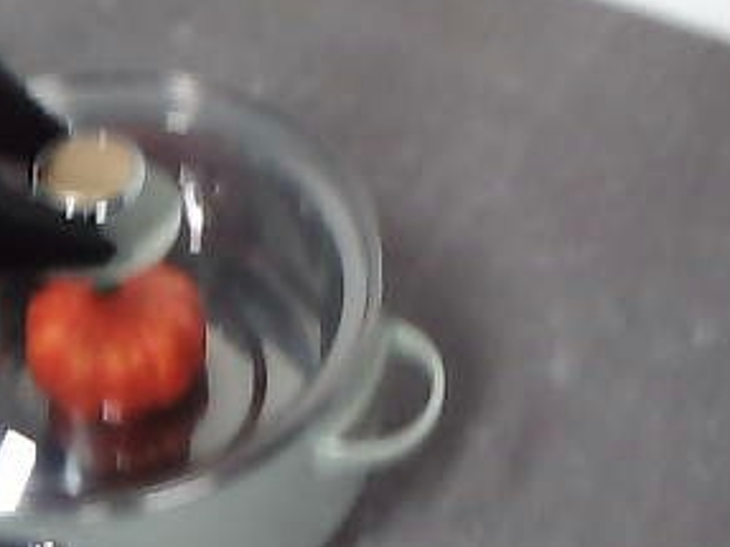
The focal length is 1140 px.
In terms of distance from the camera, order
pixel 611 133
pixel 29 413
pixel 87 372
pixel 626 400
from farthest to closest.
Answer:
pixel 611 133 > pixel 626 400 > pixel 29 413 > pixel 87 372

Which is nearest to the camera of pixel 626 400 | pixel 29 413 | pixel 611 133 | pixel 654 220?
pixel 29 413

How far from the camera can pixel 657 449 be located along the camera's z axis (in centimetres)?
60.9

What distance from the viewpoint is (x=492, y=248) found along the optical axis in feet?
2.271

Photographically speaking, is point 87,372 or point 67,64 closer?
point 87,372

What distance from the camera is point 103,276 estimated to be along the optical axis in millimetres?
464

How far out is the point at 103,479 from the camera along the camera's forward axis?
0.541 m

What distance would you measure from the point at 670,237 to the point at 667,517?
0.192 m

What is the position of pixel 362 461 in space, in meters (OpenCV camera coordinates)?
(-0.001, 0.075, 0.461)

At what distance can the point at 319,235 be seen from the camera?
0.537 metres

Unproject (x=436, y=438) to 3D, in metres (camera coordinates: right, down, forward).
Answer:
(0.038, 0.087, 0.607)

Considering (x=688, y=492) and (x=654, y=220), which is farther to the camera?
(x=654, y=220)

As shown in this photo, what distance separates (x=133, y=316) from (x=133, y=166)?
0.090m

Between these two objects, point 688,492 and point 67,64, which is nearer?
point 688,492

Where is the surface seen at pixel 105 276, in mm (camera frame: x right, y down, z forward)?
(-105, 1, 464)

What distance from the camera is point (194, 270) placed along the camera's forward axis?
1.979 ft

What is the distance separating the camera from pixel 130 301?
20.53 inches

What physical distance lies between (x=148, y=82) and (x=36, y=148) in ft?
0.355

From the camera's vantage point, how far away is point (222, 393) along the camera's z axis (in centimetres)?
58.4

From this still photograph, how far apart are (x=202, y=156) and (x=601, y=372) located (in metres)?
0.252

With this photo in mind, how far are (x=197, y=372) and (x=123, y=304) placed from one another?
0.160ft

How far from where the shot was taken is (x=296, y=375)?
1.920 ft

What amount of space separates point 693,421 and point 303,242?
23.7 centimetres
